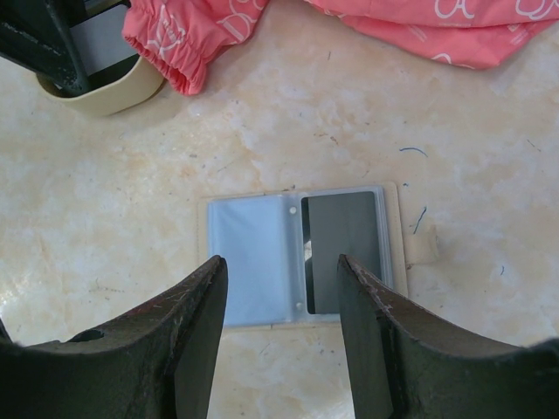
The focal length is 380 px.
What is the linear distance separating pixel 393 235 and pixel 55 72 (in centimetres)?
28.3

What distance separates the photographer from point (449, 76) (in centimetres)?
28.8

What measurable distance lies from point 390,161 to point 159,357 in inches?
9.83

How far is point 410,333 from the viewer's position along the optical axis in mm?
75

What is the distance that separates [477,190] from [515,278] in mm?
68

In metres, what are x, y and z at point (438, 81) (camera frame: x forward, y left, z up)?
(0.290, -0.124, 0.100)

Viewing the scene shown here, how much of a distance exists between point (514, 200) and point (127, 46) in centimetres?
32.4

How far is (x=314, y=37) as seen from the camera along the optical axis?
0.314 meters

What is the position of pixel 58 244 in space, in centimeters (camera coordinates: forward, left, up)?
(33.1, 19.1, -3.1)

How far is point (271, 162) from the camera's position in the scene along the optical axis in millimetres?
305

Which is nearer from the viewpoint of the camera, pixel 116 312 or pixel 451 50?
pixel 451 50

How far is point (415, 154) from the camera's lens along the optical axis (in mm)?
284

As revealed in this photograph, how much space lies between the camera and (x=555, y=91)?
0.893 ft

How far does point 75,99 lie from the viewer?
299 mm

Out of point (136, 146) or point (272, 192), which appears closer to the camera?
point (272, 192)

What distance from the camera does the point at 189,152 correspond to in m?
0.320

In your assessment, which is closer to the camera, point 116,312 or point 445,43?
point 445,43

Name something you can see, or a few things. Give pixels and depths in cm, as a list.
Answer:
- card holder [249,253]: 28.8 cm
